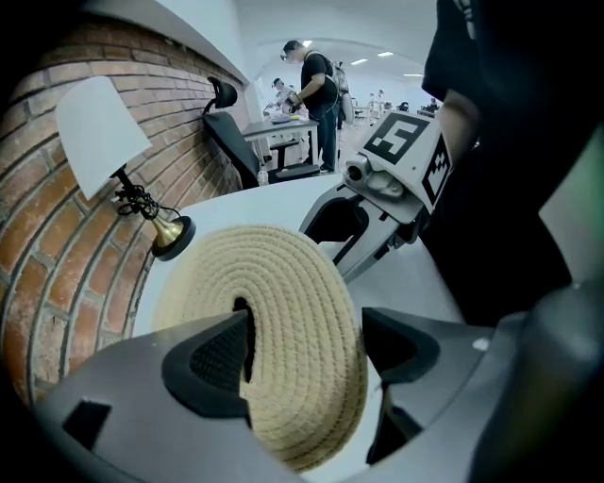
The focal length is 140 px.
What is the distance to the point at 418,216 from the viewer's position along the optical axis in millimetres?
113

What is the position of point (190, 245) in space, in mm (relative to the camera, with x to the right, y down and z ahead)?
(-268, 9, 281)

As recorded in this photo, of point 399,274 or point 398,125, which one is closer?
point 398,125

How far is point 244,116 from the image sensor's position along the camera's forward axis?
1.56 metres

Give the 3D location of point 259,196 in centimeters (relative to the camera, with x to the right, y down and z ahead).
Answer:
(-12.3, -12.1, 36.2)

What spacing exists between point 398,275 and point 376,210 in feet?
0.48

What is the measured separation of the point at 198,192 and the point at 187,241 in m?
0.39

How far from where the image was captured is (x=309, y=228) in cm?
18.3

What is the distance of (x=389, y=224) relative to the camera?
118 mm

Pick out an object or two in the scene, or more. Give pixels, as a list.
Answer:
- lid (283, 282)

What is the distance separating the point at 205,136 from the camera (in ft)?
1.93

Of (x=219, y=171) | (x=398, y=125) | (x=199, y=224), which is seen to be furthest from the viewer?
(x=219, y=171)

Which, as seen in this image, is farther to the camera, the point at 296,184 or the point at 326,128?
the point at 326,128

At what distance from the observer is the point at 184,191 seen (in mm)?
437

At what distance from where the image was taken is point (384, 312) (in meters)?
0.07

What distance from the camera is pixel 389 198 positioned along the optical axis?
12.2 centimetres

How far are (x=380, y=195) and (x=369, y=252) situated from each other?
0.06 m
